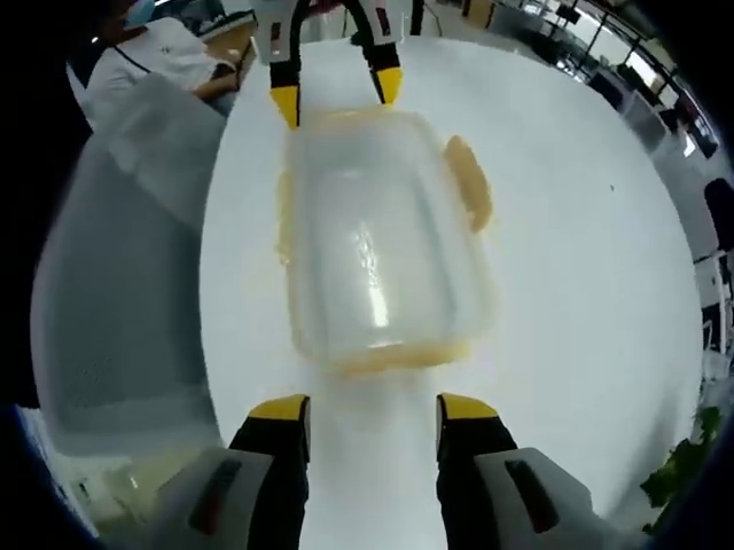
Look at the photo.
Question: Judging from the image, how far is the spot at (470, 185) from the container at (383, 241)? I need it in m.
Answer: Approximately 0.113 metres

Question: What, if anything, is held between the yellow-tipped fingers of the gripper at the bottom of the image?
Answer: The gripper at the bottom is open and holds nothing between its fingers.

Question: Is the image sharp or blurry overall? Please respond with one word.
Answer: Blurry

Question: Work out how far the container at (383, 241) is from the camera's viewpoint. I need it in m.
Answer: Approximately 0.205 metres

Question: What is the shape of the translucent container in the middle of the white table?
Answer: Rectangular with rounded corners

